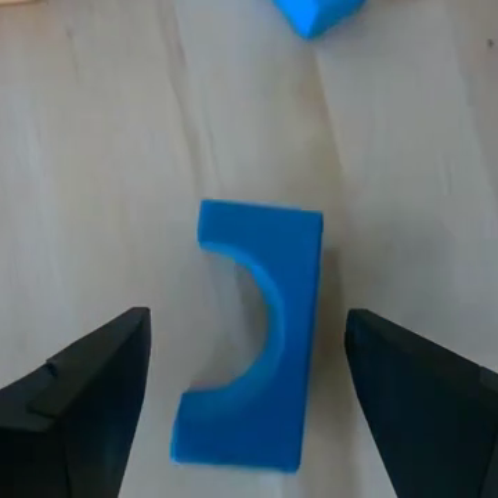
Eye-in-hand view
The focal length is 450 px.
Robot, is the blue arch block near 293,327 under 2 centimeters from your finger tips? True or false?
true

